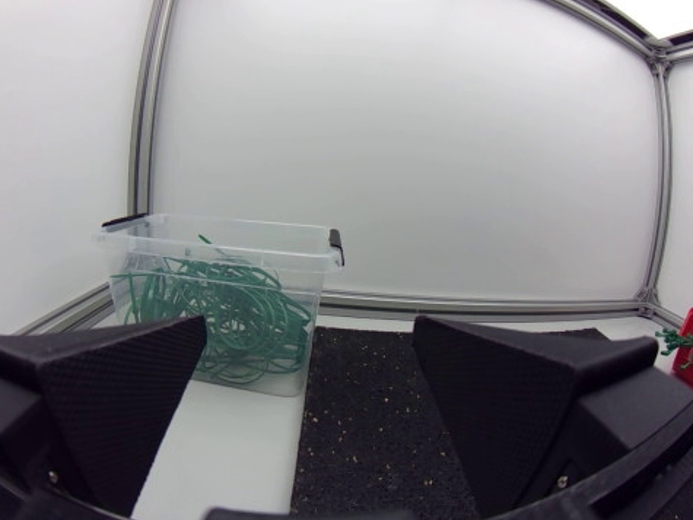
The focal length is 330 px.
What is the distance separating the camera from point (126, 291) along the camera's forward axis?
0.315 m

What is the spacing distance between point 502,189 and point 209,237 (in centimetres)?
56.1

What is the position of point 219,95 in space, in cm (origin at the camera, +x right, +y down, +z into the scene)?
(-24.0, -31.6, 54.8)

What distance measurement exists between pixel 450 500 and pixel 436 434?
0.288 feet

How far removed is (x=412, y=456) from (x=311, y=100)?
22.66 inches

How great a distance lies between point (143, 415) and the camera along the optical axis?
0.224ft

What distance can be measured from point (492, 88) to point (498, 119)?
0.065 m

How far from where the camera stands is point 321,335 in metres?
0.495

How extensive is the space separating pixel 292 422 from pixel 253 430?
0.042m

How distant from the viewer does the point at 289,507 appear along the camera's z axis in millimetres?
207

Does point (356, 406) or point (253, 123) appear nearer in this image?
point (356, 406)

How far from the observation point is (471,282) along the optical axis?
0.663 m

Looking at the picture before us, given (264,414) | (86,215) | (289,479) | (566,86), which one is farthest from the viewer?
(566,86)

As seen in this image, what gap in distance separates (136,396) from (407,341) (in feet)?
1.550

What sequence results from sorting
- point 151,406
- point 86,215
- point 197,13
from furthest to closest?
point 197,13 → point 86,215 → point 151,406

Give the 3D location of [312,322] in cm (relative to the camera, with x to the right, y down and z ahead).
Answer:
(-3.3, 6.3, 32.8)

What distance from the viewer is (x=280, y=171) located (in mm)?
592

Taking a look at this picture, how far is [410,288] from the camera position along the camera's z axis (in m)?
0.659

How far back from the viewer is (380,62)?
0.546 m

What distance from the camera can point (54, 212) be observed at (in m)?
0.339

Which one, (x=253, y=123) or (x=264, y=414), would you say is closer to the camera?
(x=264, y=414)

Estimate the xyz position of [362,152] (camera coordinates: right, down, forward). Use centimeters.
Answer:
(3.2, -19.7, 59.0)

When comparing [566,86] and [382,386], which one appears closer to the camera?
[382,386]
